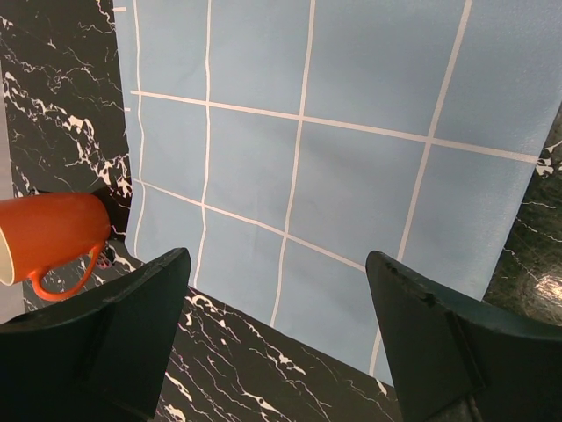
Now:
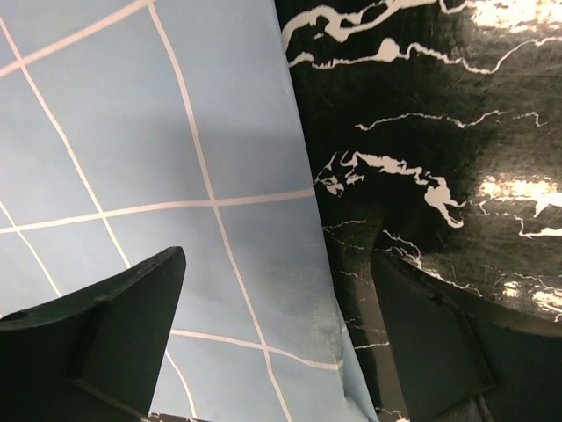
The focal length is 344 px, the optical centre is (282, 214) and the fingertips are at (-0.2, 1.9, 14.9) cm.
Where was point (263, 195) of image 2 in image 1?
[483, 147]
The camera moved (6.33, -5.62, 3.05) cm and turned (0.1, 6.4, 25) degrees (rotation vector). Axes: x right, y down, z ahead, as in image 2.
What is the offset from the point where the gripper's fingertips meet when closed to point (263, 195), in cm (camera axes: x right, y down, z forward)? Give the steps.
Same point in image 1: (483, 147)
Lens distortion: small
With the camera's turn undone = (483, 147) rotated by (-0.1, -6.4, -25) degrees = (392, 84)
Shift in x = 392 − 263 = 129 px
Pixels from centre = 392 − 282 = 110 px
Depth = (focal length × move right − pixels from centre × move ahead) ÷ shift = (344 × 6.33 − 110 × 3.05) ÷ 129 = (2177.52 − 335.5) ÷ 129 = 1842.02 ÷ 129 = 14.3 cm
Right of the camera = (x − centre x) × depth ÷ focal length = (263 − 282) × 14.3 ÷ 344 = -0.8 cm
Down from the camera = (y − centre y) × depth ÷ focal length = (195 − 214) × 14.3 ÷ 344 = -0.8 cm
From the fingertips = (right, down, depth) − fingertips = (-0.8, -0.8, 14.3) − (-0.2, 1.9, 14.9) = (-0.6, -2.7, -0.6) cm
Is that point where the fingertips would close? no
